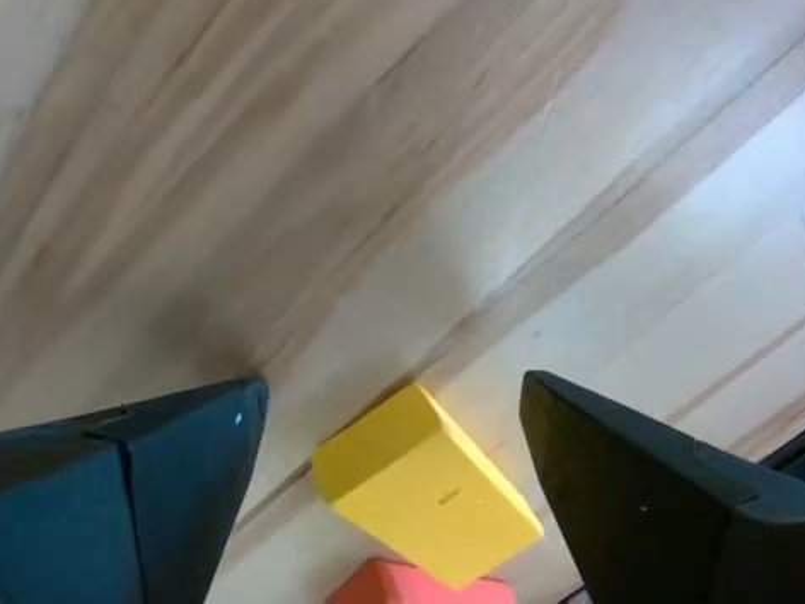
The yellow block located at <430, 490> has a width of 1.1 inches.
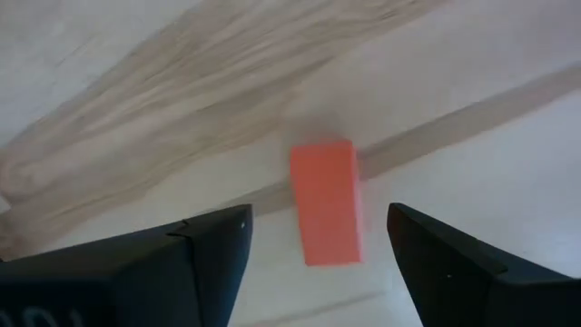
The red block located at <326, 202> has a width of 1.2 inches.
